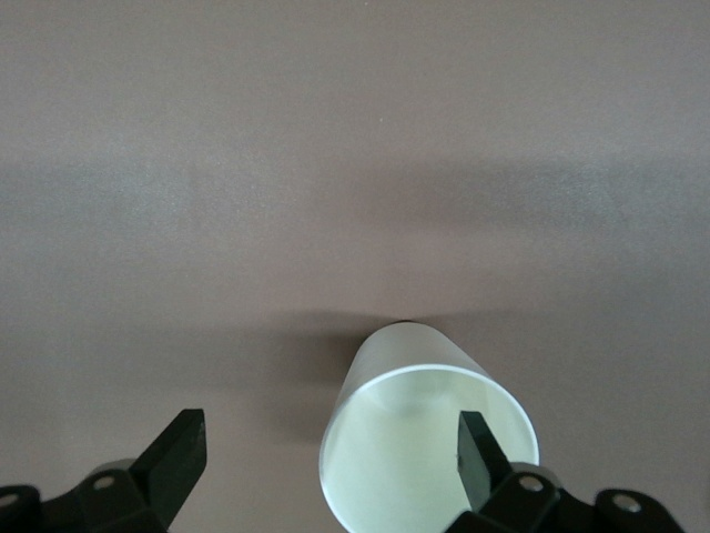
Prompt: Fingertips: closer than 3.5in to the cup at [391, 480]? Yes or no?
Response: yes

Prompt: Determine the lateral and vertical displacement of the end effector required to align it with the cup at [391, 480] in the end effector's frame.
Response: right 1.0in and down 1.2in

